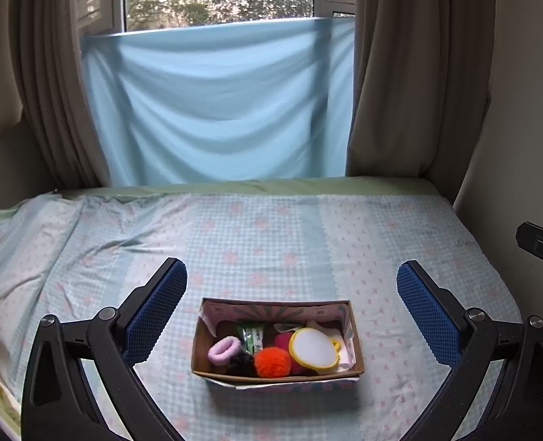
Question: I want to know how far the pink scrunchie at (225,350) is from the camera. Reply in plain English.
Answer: The depth is 47.8 cm.

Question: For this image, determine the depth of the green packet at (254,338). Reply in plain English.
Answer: Its depth is about 50.1 cm.

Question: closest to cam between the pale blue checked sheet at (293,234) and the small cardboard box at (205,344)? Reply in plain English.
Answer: Should be the small cardboard box.

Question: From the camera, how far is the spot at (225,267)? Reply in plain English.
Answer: 69.3 cm or so.

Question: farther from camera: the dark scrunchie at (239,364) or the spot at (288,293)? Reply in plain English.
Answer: The spot at (288,293).

